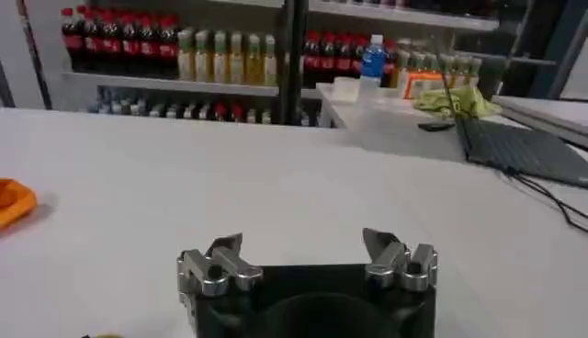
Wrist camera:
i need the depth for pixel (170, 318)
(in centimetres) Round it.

24 cm

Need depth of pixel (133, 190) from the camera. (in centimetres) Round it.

40 cm

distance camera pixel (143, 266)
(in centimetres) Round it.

28 cm

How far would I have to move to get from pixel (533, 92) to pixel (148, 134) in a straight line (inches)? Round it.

113 in

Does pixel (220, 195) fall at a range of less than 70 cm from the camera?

yes

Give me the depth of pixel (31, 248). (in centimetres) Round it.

29 cm

